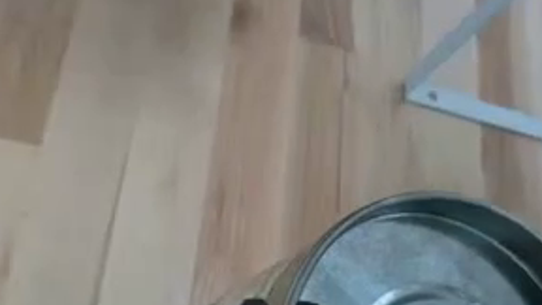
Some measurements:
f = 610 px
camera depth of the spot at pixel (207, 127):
34.1 cm
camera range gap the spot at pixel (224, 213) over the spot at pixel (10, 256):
5.1 cm
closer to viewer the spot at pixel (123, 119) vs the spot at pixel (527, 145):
The spot at pixel (123, 119)
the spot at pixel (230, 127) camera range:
34.7 cm
